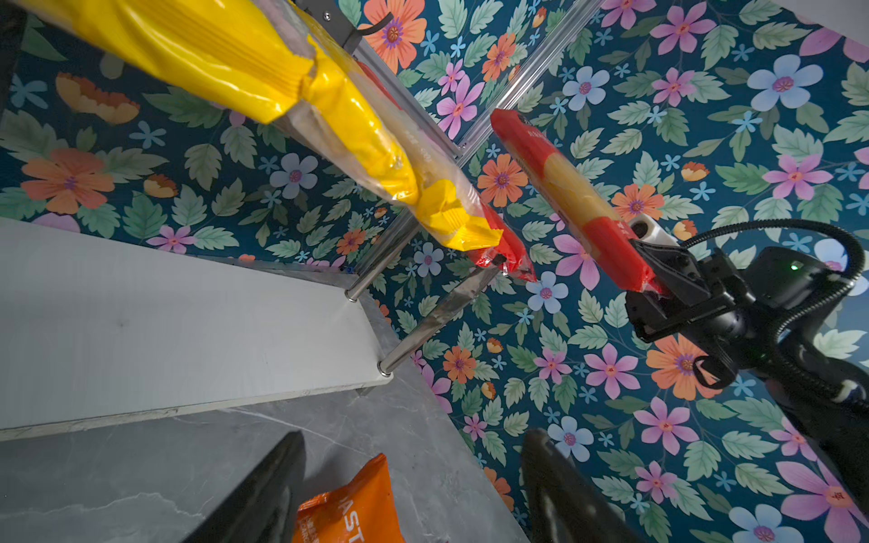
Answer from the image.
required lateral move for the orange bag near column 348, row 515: left
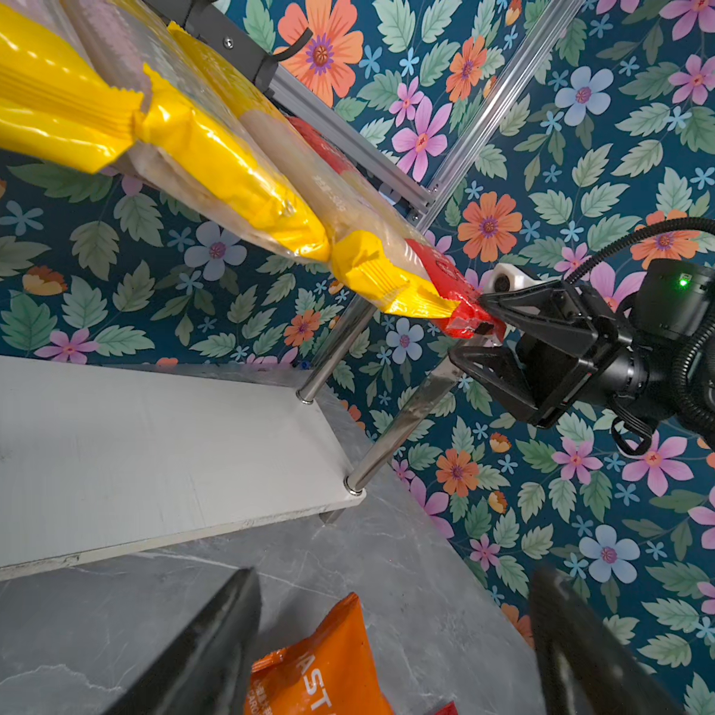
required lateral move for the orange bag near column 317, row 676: left
